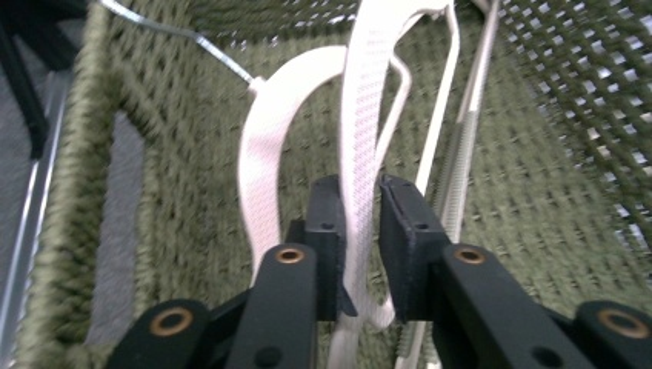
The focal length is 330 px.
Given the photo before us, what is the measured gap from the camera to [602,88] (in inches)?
7.92

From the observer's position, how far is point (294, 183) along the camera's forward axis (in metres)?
0.213

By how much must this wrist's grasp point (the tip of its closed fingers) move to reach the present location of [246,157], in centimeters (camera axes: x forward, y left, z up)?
(0.8, 3.8, 1.7)

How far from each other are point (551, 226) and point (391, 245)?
6.48 inches

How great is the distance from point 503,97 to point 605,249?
4.69 inches

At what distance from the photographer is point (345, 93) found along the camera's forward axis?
0.278 feet

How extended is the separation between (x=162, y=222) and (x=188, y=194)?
41mm

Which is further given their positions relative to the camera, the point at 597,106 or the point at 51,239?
the point at 597,106

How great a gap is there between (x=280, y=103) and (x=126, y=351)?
98 millimetres

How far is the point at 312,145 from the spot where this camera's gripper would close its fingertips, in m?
0.119

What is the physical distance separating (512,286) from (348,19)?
263 mm

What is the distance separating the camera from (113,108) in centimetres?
11.0

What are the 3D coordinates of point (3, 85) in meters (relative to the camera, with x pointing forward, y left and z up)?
(0.919, 0.893, 0.275)

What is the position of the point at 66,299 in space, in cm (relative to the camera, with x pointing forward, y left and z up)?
(7.6, 6.0, -2.6)

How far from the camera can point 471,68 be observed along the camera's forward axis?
0.256 metres

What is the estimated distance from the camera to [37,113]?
0.909 metres

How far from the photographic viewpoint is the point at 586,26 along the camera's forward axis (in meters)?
0.204

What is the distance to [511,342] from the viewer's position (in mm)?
48

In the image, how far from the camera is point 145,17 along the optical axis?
0.500 feet

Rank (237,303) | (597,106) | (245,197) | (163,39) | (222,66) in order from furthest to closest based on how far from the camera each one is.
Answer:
1. (222,66)
2. (597,106)
3. (163,39)
4. (245,197)
5. (237,303)

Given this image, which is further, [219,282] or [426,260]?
[219,282]

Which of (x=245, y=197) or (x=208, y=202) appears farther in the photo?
(x=208, y=202)

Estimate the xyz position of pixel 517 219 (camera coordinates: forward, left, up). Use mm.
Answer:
(203, -117, -21)

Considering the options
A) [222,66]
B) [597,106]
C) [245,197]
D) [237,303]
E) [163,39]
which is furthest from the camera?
[222,66]

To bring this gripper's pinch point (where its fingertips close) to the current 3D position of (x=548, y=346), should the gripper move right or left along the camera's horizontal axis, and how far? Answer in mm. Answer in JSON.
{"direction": "right", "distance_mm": 22}

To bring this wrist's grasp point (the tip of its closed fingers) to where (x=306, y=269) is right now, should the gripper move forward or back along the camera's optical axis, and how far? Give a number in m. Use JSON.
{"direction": "back", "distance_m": 0.048}

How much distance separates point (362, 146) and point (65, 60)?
50.06 inches
